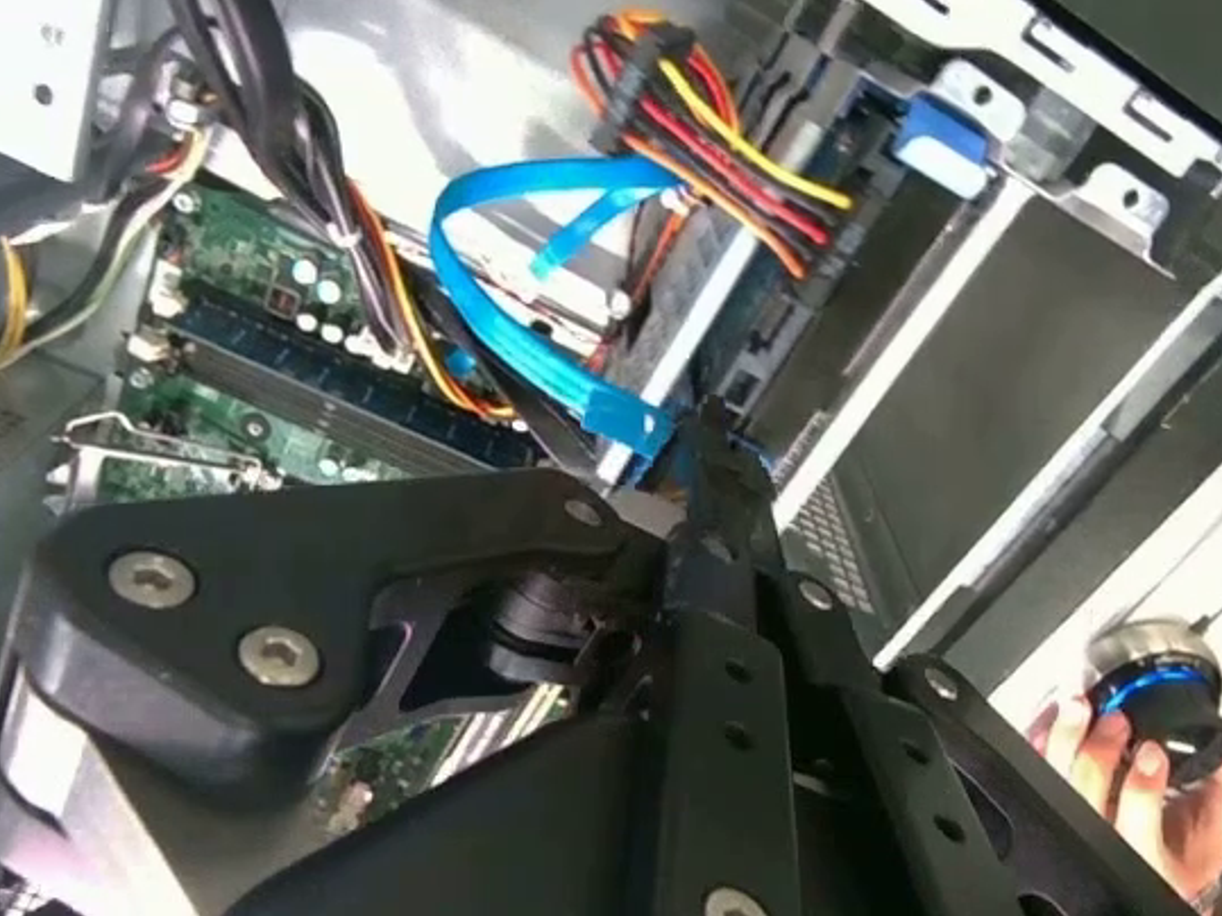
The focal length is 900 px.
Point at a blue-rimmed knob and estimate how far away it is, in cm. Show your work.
Pixel: (1157, 688)
Edge pixels: (1132, 622), (1187, 785)
Span in pixels = √((1187 - 1132)² + (785 - 622)²) = 172 px
Real span ≈ 7.8 cm
Distance from the camera = focal length × real span / span in pixels = 900 × 7.8 / 172 = 40.8 cm
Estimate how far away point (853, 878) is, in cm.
8.3
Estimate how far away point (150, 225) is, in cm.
30.2
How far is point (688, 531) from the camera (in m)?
0.123
